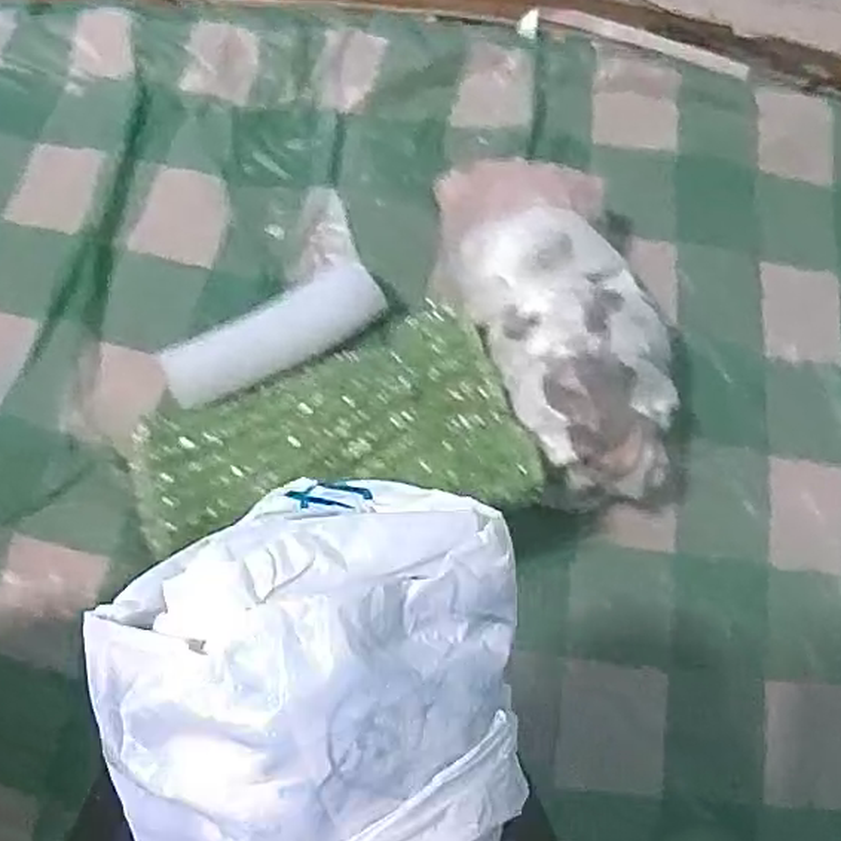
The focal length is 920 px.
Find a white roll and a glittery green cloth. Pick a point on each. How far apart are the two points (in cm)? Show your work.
White roll: pixel (320, 312), depth ~ 26.2 cm
Glittery green cloth: pixel (410, 406), depth ~ 23.4 cm
Gap across the image ~ 3.9 cm
Depth gap = 26.2 - 23.4 = 2.8 cm
Straight-line distance = sqrt(gap across the image**2 + depth gap**2) = sqrt(3.9**2 + 2.8**2) = 4.8 cm
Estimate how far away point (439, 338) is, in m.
0.240
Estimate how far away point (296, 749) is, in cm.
8.5
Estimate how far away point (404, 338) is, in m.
0.247
